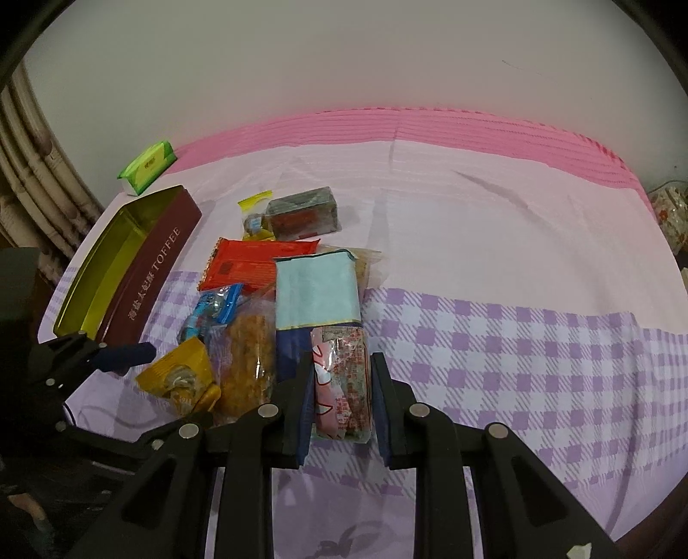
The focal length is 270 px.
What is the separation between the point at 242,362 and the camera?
0.156m

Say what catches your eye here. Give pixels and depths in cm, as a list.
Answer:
- pink-and-red snack packet [344, 379]: 10.1 cm

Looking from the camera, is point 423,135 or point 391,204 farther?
point 423,135

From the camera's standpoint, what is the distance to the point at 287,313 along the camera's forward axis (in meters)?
0.164

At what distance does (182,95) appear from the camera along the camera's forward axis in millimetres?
396

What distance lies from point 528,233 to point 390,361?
0.179 meters

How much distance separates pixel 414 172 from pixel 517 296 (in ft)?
0.581

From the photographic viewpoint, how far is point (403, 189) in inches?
10.03

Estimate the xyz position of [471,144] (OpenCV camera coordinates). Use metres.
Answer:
(0.181, -0.207, 0.297)

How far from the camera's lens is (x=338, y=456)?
0.453ft

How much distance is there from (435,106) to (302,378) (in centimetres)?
48.6

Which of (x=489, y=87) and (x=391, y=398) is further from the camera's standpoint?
(x=489, y=87)

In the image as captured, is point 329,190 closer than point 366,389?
No

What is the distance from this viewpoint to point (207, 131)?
485 mm

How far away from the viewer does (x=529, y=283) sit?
0.576 ft

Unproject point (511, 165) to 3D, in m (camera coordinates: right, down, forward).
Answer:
(0.217, -0.161, 0.260)

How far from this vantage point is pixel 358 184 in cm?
27.1

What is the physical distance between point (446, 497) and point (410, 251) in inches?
7.40
